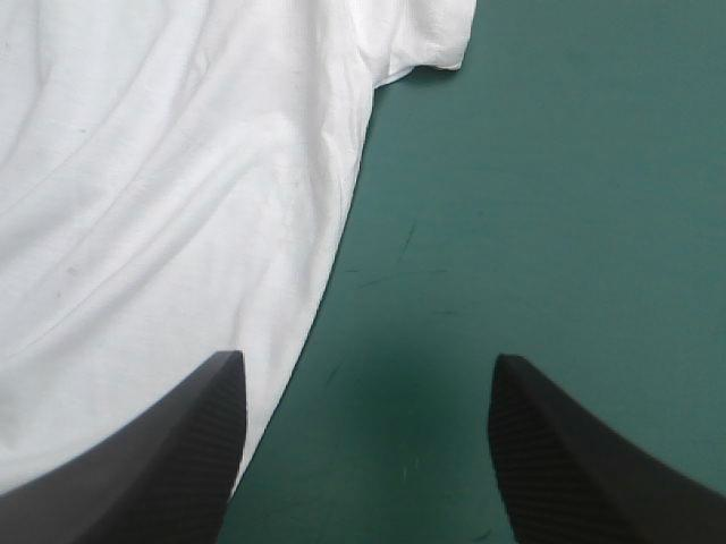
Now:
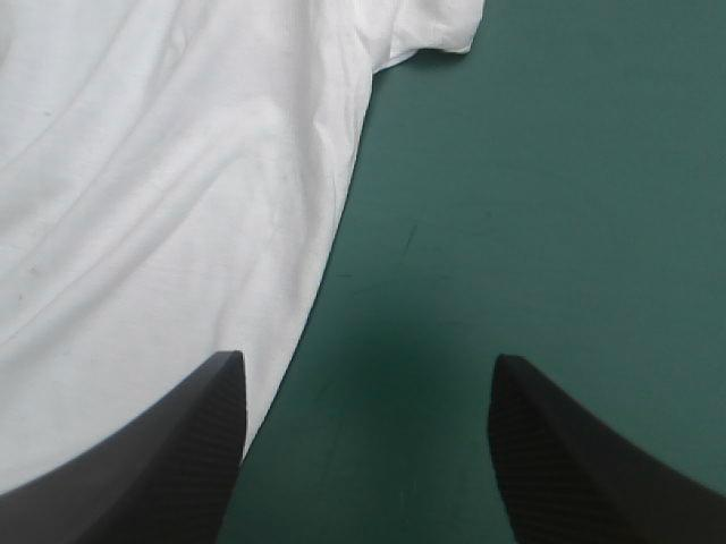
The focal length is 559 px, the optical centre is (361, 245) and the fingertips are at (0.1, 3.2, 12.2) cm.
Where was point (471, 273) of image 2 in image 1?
[468, 268]
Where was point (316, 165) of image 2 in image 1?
[324, 171]
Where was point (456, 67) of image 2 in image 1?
[450, 81]
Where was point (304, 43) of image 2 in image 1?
[312, 62]
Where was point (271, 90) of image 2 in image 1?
[283, 106]
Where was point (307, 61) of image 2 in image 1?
[316, 78]
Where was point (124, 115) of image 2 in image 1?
[152, 130]
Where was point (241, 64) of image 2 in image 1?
[256, 83]
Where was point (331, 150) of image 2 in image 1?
[338, 156]
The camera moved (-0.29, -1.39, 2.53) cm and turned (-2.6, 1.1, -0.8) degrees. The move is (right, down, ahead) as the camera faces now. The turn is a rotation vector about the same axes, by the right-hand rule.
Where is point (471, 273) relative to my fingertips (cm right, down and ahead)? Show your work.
Match in image 1: (468, 268)
Lens distortion: small
Without the rotation = (468, 268) rotated by (2.6, -1.1, 0.8) degrees = (457, 244)
Disparity in y = 244 - 273 = -29 px
Pixels from centre = 244 - 245 = -1 px
Depth = (focal length · move down - pixels from centre · move ahead) / disparity = (559 · (-1.39) - (-1) · 2.53) / (-29) = (-777.01 - (-2.53)) / (-29) = -774.48 / (-29) = 26.7 cm
Right of the camera = (x - centre x) · depth / focal length = (471 - 361) · 26.7 / 559 = 5.3 cm
Down from the camera = (y - centre y) · depth / focal length = (273 - 245) · 26.7 / 559 = 1.3 cm
From the fingertips = (right, down, depth) - fingertips = (5.3, 1.3, 26.7) - (0.1, 3.2, 12.2) = (5.2, -1.9, 14.5) cm
Between the fingers? no
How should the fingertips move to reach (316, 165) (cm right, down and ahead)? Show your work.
Match in image 1: (324, 171)
Lens distortion: small
Without the rotation = (324, 171) rotated by (2.6, -1.1, 0.8) degrees = (314, 144)
Disparity in y = 144 - 165 = -21 px
Pixels from centre = 144 - 245 = -101 px
Depth = (focal length · move down - pixels from centre · move ahead) / disparity = (559 · (-1.39) - (-101) · 2.53) / (-21) = (-777.01 - (-255.53)) / (-21) = -521.48 / (-21) = 24.8 cm
Right of the camera = (x - centre x) · depth / focal length = (316 - 361) · 24.8 / 559 = -2.0 cm
Down from the camera = (y - centre y) · depth / focal length = (165 - 245) · 24.8 / 559 = -3.5 cm
From the fingertips = (right, down, depth) - fingertips = (-2.0, -3.5, 24.8) - (0.1, 3.2, 12.2) = (-2.1, -6.7, 12.6) cm
Between the fingers? no
